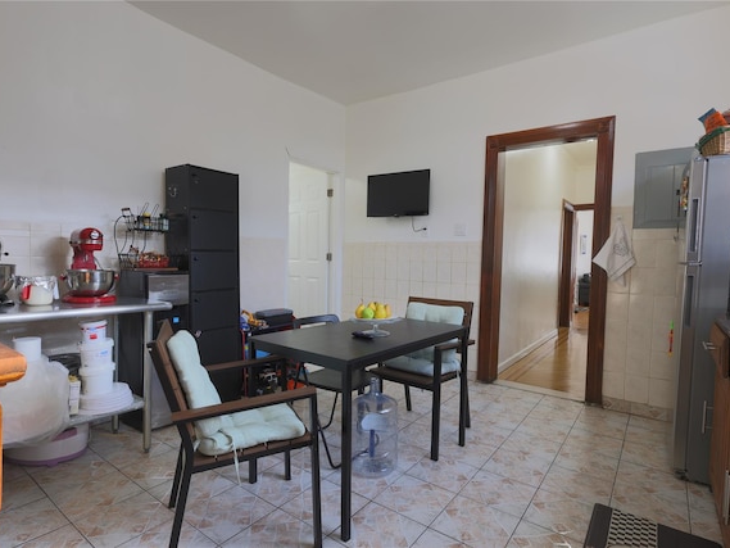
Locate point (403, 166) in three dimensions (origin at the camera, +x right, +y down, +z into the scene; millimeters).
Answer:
(408, -1142, 4397)

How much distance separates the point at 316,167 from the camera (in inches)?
179

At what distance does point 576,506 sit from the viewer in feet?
6.54

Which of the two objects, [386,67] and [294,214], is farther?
[294,214]

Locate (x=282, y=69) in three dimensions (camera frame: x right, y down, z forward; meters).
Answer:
(-0.77, -1.92, 3.91)

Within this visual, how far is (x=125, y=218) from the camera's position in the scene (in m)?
2.99

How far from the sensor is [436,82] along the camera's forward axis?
4119 mm

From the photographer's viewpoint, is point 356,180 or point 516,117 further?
point 356,180

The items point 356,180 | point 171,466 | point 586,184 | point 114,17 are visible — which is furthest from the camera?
point 586,184

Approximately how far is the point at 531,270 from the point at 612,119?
2.27 m

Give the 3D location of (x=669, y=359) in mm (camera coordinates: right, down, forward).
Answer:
(2229, 629, 3044)

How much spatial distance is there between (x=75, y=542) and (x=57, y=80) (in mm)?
2607

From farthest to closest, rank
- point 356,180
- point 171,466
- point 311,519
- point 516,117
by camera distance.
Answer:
point 356,180
point 516,117
point 171,466
point 311,519

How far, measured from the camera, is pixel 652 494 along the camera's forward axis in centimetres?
209

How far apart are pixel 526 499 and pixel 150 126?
3.44 m

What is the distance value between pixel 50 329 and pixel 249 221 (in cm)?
173

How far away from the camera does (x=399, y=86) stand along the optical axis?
13.9 feet

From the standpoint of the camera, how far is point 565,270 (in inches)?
278

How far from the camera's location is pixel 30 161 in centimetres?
255

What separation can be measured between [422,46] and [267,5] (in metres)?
1.26

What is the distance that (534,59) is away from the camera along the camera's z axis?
359 centimetres

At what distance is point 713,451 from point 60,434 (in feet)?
11.0
